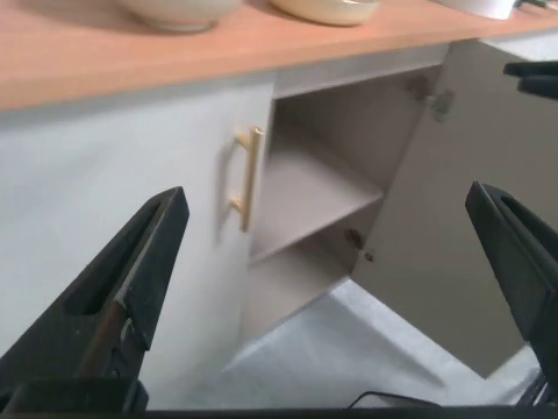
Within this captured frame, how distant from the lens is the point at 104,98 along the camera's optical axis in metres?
0.28

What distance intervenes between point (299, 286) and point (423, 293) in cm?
31.0

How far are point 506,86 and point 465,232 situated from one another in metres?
0.28

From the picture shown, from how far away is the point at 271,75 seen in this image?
0.38m

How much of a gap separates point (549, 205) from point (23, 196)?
0.72 m

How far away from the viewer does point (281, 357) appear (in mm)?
959

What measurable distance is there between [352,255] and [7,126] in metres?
0.84

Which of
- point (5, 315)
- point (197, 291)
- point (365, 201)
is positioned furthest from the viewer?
point (365, 201)

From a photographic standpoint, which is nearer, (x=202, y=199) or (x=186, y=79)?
(x=186, y=79)

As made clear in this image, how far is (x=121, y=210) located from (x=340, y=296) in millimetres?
882

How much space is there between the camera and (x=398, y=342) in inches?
40.89

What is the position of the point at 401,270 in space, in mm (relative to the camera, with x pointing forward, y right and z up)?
(889, 294, -146)

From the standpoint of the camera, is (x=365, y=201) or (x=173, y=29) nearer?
(x=173, y=29)

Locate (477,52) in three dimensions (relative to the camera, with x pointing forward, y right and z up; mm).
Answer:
(587, 317, 250)

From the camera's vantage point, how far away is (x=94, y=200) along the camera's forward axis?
1.109 feet

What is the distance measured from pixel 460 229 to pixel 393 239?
0.17 metres

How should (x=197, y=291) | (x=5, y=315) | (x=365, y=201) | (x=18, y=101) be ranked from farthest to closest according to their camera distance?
(x=365, y=201) → (x=197, y=291) → (x=5, y=315) → (x=18, y=101)

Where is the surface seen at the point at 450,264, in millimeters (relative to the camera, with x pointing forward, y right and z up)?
(785, 366, -118)

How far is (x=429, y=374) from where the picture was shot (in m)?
0.98

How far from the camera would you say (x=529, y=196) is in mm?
621

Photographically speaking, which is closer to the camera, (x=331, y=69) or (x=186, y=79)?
(x=186, y=79)

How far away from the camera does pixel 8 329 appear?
1.225 feet

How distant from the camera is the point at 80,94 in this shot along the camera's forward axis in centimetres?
25.9
